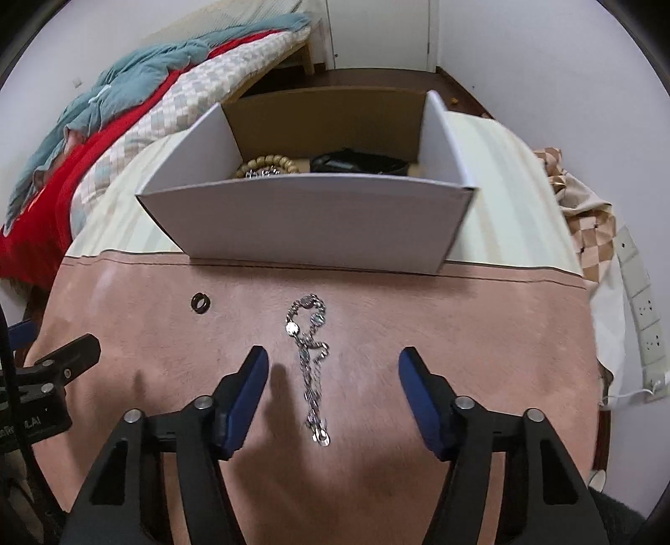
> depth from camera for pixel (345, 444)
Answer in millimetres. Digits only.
108
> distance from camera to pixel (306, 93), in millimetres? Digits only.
156
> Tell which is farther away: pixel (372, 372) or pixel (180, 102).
pixel (180, 102)
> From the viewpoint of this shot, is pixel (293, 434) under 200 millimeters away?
yes
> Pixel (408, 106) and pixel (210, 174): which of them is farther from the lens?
pixel (210, 174)
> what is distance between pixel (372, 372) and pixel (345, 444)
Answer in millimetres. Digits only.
39
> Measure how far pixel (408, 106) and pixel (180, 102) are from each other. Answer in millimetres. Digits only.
535
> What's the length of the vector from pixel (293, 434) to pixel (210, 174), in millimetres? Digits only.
193
